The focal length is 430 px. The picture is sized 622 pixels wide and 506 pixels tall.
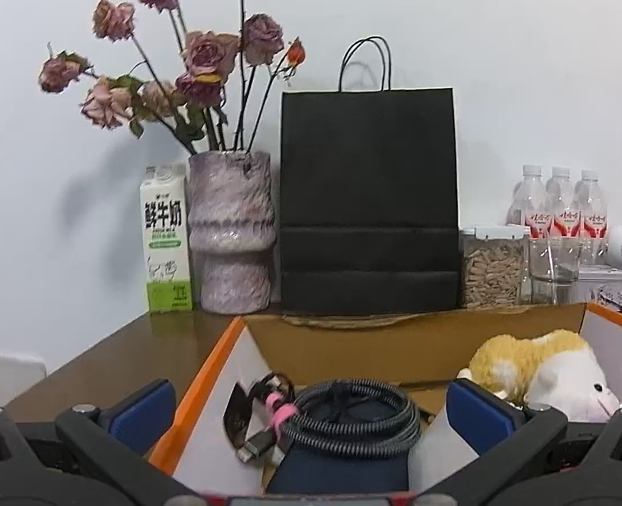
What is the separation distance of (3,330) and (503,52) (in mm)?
1233

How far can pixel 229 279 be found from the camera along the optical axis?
2.085ft

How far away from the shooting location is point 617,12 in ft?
2.001

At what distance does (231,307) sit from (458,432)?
21.35 inches

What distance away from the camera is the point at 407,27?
66.9 cm

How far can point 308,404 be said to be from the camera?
0.270 m

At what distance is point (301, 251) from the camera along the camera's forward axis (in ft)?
2.037

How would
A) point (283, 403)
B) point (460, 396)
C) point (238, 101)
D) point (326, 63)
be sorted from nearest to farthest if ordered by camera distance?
point (460, 396) < point (283, 403) < point (238, 101) < point (326, 63)

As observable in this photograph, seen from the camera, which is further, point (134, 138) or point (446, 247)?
point (134, 138)

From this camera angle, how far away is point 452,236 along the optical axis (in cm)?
59.3

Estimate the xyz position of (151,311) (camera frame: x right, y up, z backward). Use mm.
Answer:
(-263, -93, -662)

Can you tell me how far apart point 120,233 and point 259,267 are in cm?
31.6

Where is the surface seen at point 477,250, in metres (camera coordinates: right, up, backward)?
(0.246, 0.006, -0.597)

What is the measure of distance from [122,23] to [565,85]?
2.497 ft

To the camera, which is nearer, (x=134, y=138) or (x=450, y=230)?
(x=450, y=230)

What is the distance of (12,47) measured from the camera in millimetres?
733

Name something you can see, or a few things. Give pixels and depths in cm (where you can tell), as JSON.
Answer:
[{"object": "milk carton", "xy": [167, 243], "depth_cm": 65.2}, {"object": "coiled grey cable", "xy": [350, 412]}, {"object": "yellow-and-white plush sheep", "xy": [561, 369], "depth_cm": 23.7}, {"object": "black paper bag", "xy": [370, 203], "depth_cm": 60.6}]

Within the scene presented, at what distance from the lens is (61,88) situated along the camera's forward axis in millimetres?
545
